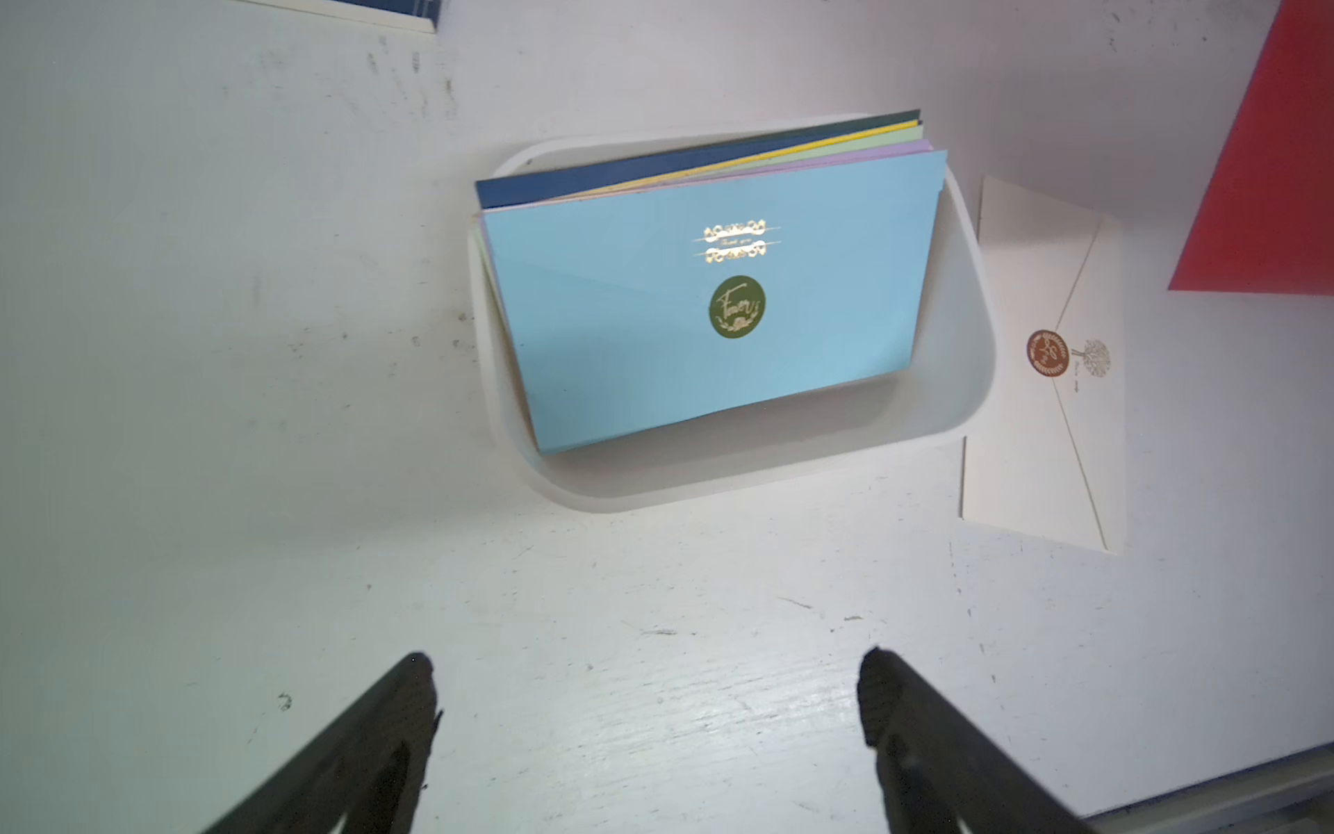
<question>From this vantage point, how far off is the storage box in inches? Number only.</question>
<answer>9.5</answer>
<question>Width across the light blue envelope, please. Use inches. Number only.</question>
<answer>4.1</answer>
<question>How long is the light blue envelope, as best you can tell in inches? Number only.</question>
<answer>8.4</answer>
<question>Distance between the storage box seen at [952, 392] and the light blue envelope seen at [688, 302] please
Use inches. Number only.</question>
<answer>5.7</answer>
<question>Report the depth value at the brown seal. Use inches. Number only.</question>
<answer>11.9</answer>
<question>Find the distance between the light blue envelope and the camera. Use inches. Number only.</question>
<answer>8.7</answer>
